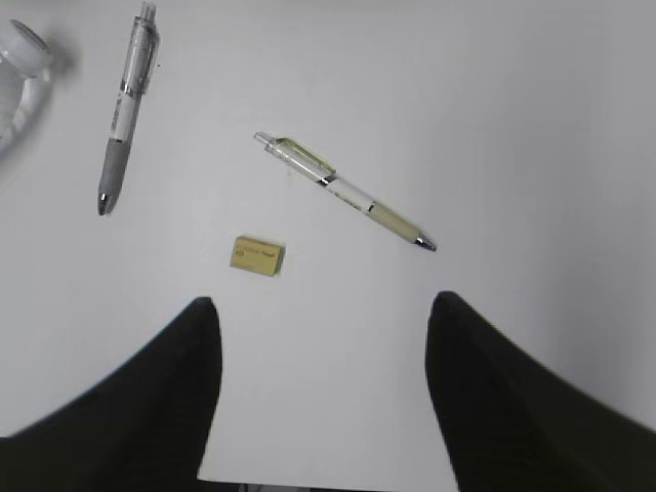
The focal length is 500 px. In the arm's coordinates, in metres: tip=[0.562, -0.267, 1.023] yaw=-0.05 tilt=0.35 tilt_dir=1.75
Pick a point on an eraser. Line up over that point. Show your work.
Eraser: at (253, 255)
Going straight down, the gripper lands at: (346, 233)
Offset right in the picture ~ -0.063 m
Offset up in the picture ~ -0.014 m
Picture right, in the arm's axes = (cos(yaw), sin(yaw)) = (cos(-0.05), sin(-0.05)) = (0.999, -0.050)
Picture up, in the arm's axes = (-sin(yaw), cos(yaw)) = (0.050, 0.999)
Move = offset right * picture right + offset up * picture up = -0.063 * (0.999, -0.050) + (-0.014) * (0.050, 0.999) = (-0.064, -0.011) m
New position = tip + move = (0.562, -0.267) + (-0.064, -0.011) = (0.498, -0.278) m
Distance to move = sqrt((-0.064)**2 + (-0.011)**2) = 0.065 m
Lined up before the move (within 0.02 m)? 0.065 >= 0.02, so no
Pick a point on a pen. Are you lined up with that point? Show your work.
Pen: at (285, 149)
Going straight down, the gripper lands at: (346, 233)
Offset right in the picture ~ -0.041 m
Offset up in the picture ~ 0.058 m
Picture right, in the arm's axes = (cos(yaw), sin(yaw)) = (cos(-0.05), sin(-0.05)) = (0.999, -0.050)
Picture up, in the arm's axes = (-sin(yaw), cos(yaw)) = (0.050, 0.999)
Move = offset right * picture right + offset up * picture up = -0.041 * (0.999, -0.050) + 0.058 * (0.050, 0.999) = (-0.038, 0.060) m
New position = tip + move = (0.562, -0.267) + (-0.038, 0.060) = (0.524, -0.207) m
Distance to move = sqrt((-0.038)**2 + 0.060**2) = 0.071 m
Lined up (within 0.02 m)? 0.071 >= 0.02, so no
